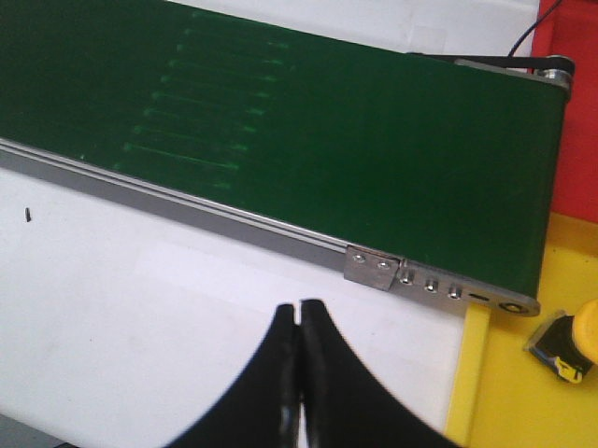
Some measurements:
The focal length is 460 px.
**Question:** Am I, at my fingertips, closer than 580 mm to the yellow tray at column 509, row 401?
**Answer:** Yes

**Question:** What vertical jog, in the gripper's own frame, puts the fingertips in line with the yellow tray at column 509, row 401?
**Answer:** Down 151 mm

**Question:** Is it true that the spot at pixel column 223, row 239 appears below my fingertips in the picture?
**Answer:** No

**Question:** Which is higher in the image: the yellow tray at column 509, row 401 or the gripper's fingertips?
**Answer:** The gripper's fingertips

